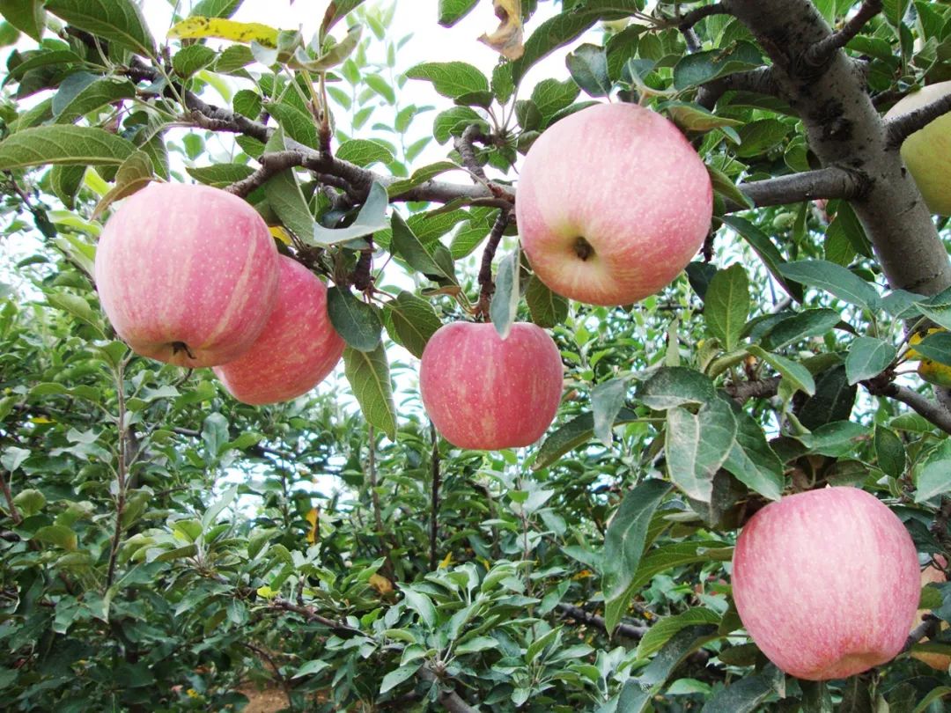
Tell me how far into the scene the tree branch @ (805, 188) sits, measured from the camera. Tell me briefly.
Around 24.2 in.
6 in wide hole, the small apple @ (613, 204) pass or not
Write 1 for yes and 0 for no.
1
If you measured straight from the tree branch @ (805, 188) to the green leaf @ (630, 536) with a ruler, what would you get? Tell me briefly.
Straight line: 8.9 in.
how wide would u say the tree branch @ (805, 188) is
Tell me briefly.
Close to 0.6 in.
